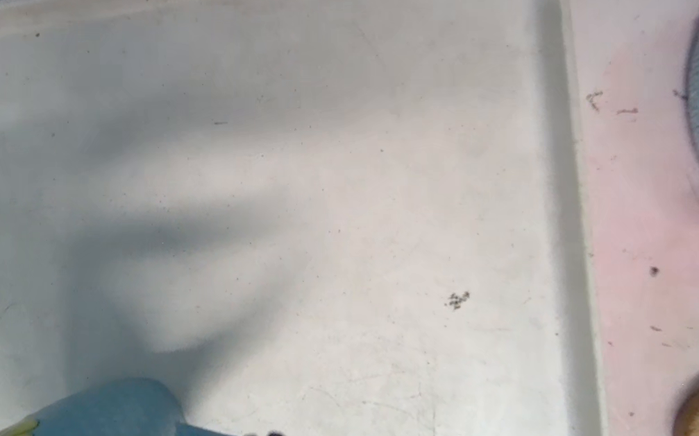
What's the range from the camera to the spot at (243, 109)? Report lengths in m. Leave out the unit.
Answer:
0.176
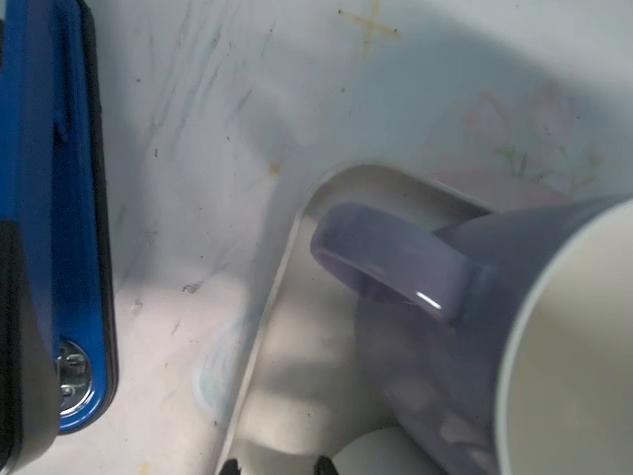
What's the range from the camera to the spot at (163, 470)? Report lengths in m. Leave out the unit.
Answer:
0.130
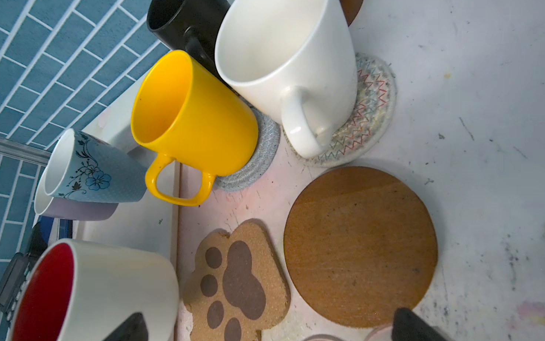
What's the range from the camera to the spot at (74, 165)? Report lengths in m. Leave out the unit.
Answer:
0.286
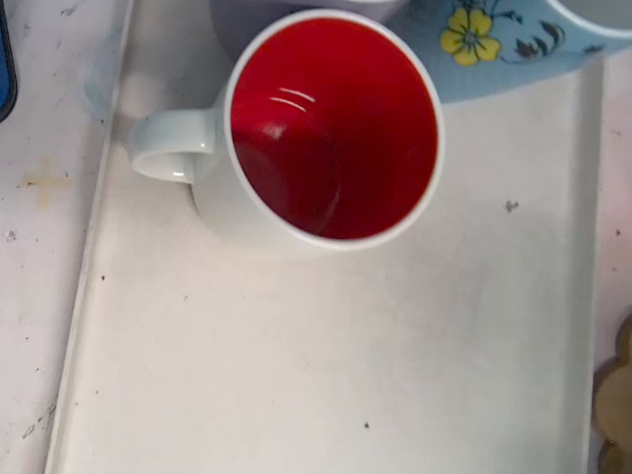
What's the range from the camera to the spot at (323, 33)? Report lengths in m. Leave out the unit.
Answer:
0.197
